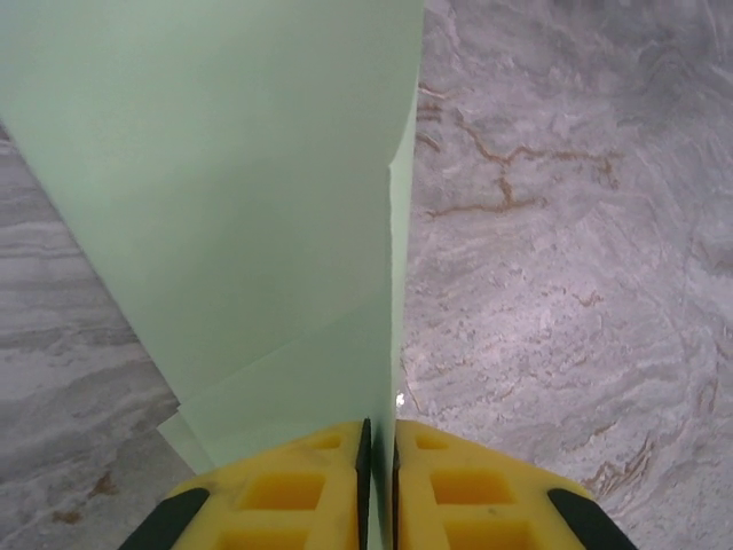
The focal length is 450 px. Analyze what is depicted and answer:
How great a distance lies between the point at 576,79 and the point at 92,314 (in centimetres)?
16.4

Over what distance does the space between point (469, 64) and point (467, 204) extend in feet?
0.139

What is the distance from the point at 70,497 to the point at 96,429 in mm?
14

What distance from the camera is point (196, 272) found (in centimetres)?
9.8

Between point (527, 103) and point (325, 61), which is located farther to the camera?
point (527, 103)

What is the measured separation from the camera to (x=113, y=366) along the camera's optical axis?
3.58 inches

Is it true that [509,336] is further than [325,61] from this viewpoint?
Yes

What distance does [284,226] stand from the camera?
0.107 metres

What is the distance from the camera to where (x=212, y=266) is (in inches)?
3.90

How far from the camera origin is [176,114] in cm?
9.6

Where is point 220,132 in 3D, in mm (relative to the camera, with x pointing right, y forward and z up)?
(-34, 100, 32)

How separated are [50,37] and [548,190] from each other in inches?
5.41

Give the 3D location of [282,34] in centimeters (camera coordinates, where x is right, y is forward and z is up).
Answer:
(-2.2, 10.8, 5.8)

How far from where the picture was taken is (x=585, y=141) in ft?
0.521

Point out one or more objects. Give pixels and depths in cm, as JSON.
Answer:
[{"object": "plane", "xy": [263, 196], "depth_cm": 10.5}]

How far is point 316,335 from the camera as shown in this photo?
11.0 cm

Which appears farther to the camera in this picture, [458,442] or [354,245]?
[354,245]

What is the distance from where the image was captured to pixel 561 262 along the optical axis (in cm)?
15.2
